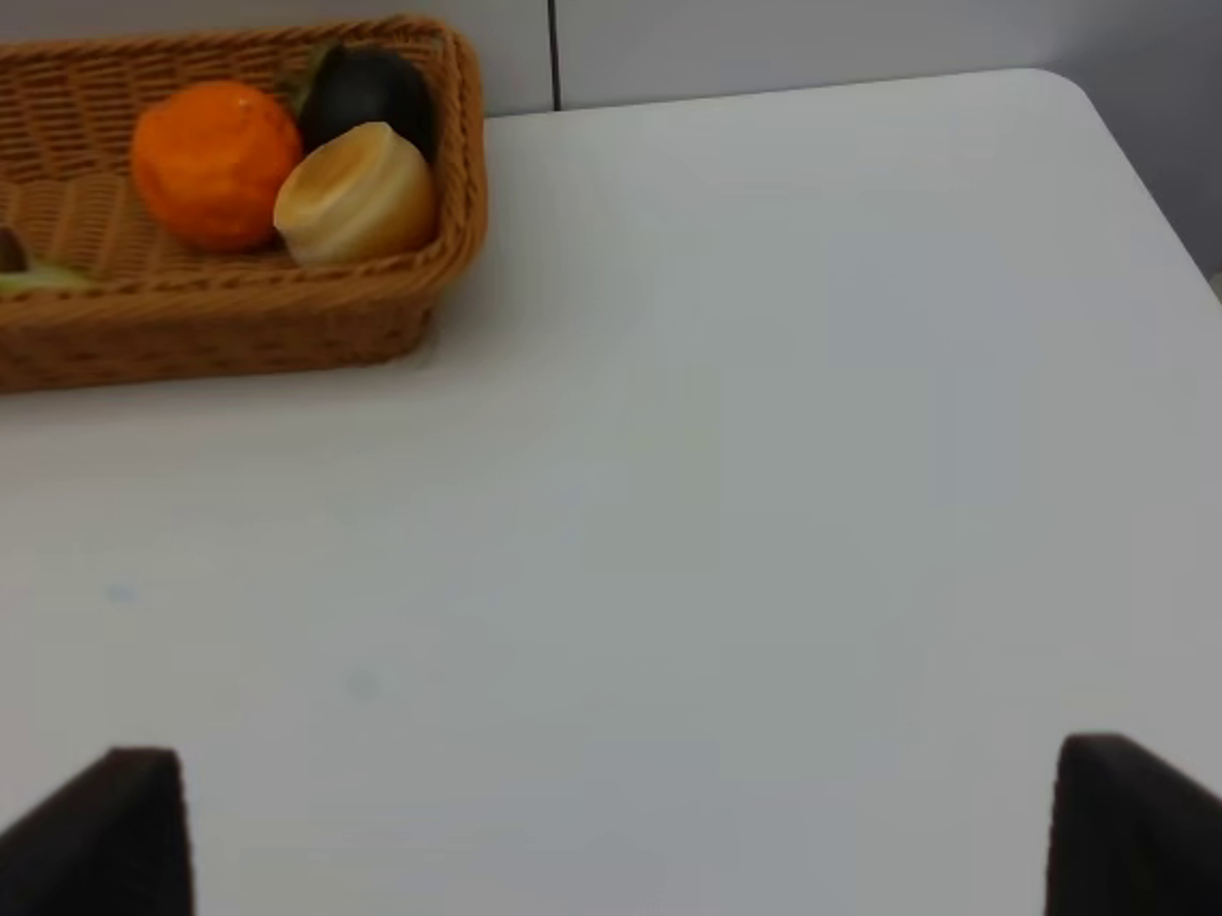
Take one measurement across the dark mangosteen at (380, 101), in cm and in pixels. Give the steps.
Physical span: about 6.4 cm
Opposite edges: (294, 94), (434, 106)
Apparent span = sqrt((434 - 294)^2 + (106 - 94)^2) = 141 px
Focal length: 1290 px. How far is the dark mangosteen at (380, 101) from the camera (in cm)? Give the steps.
Depth = focal length * physical span / apparent span = 1290 * 6.4 / 141 = 58.6 cm
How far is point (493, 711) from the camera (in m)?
0.42
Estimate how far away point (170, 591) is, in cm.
46.2
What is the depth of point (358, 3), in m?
0.61
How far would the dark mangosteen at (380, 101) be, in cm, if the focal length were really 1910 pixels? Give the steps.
Depth = focal length * physical span / apparent span = 1910 * 6.4 / 141 = 86.7 cm
